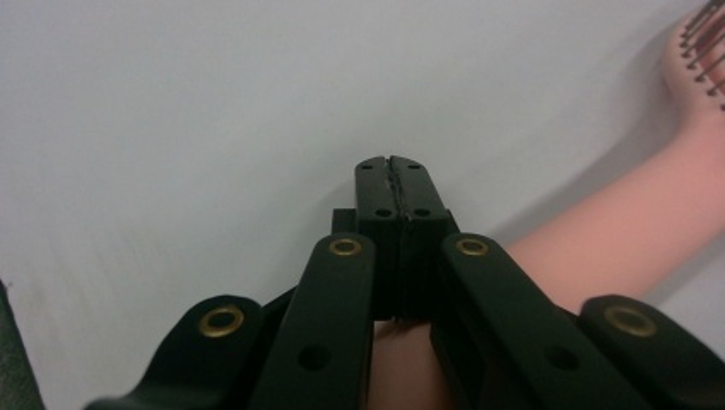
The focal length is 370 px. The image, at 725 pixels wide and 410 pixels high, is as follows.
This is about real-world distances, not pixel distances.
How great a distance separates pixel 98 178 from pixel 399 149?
106 millimetres

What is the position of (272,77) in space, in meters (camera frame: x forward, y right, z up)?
(0.133, -0.032, 0.046)

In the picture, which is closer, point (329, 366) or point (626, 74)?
point (329, 366)

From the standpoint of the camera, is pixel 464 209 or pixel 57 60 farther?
pixel 57 60

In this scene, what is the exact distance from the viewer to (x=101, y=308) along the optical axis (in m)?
0.12

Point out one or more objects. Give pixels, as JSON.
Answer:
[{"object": "pink handle", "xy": [633, 212]}]

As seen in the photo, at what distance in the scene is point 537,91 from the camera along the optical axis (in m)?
0.12

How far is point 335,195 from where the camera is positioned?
115 mm

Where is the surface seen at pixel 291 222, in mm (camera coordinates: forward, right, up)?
(116, -22, -6)

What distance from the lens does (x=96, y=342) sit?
0.11 meters

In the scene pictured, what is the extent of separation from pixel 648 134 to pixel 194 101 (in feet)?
0.48

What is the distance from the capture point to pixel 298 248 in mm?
114

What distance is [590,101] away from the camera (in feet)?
0.39

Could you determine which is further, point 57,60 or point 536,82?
point 57,60

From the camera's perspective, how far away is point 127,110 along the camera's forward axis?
137mm

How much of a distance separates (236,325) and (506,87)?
0.352 ft

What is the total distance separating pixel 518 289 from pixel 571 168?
6.6 centimetres

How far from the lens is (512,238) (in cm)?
9.7
